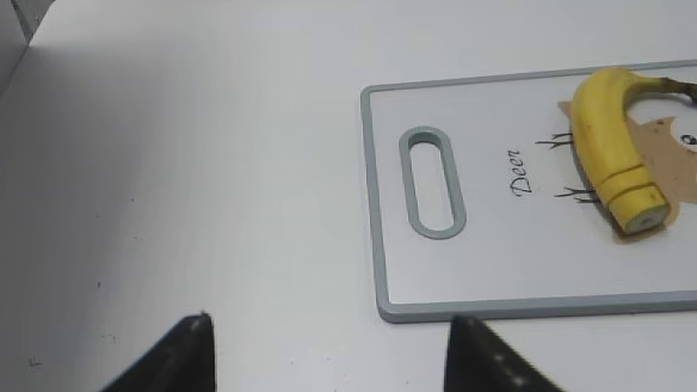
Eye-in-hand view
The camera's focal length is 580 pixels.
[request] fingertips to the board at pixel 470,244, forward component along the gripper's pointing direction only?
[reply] Still 26.8 cm.
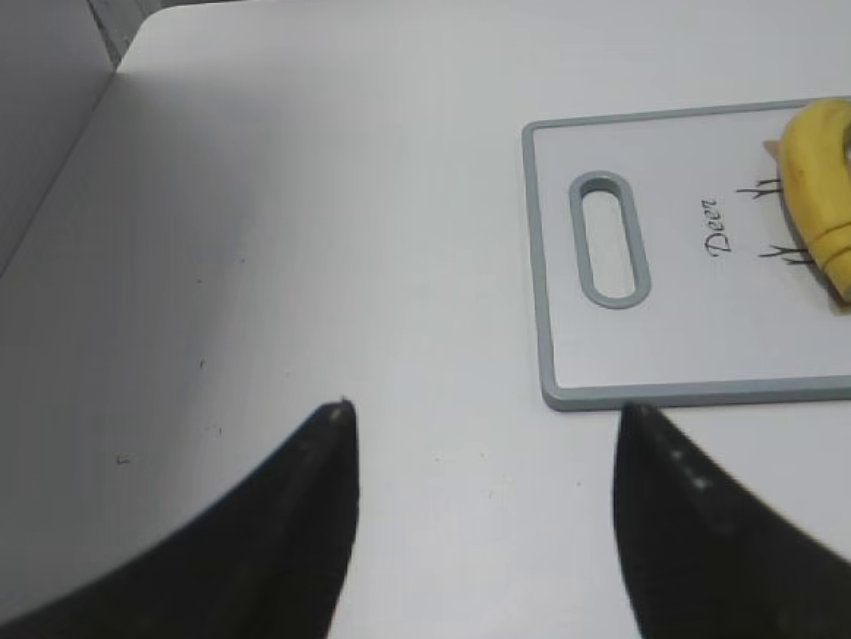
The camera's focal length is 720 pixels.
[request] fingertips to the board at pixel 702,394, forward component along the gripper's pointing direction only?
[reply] Still 22.4 cm.
